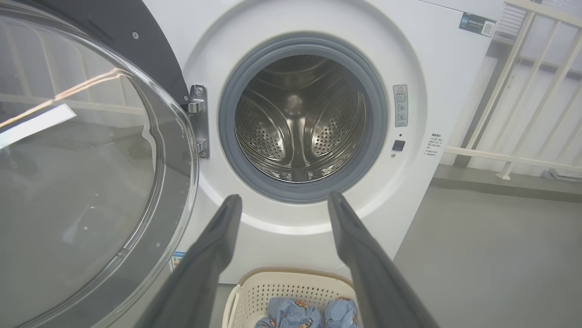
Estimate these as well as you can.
Query: Distance of the basket @ column 291, row 280 from the lens?
A) 1206 mm
B) 553 mm
Result: B
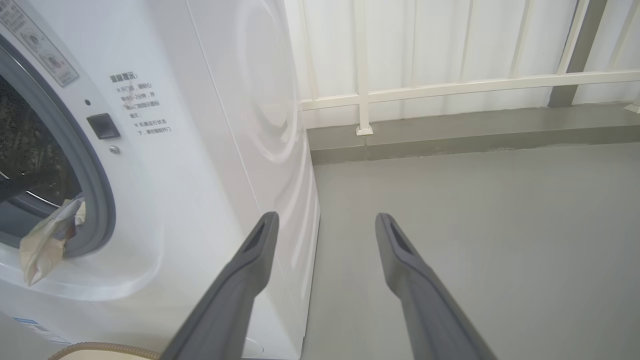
Query: Distance of the cream rail @ column 475, row 85 from the lens?
A) 1863 mm
B) 973 mm
Result: B
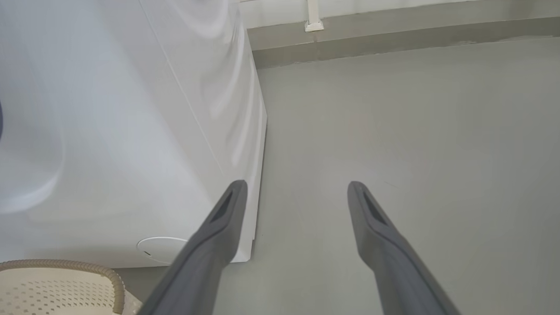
Query: Distance of the basket @ column 51, row 287 from the lens?
A) 181 mm
B) 397 mm
Result: B
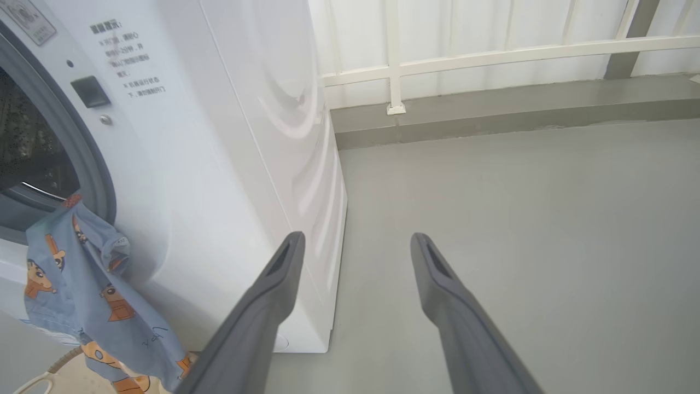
Query: Distance of the grey gasket @ column 95, row 164 from the lens?
A) 250 mm
B) 163 mm
Result: A
